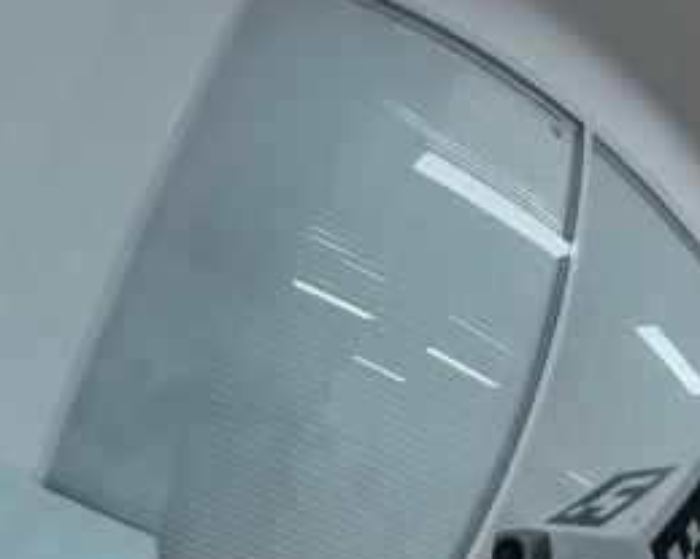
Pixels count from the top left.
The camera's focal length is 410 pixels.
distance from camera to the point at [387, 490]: 935 millimetres
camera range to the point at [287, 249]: 984 millimetres
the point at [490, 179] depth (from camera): 1268 millimetres
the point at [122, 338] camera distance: 789 millimetres
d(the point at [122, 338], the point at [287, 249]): 430 millimetres
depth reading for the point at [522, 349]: 1176 millimetres
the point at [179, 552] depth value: 710 millimetres
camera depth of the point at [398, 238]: 1100 millimetres
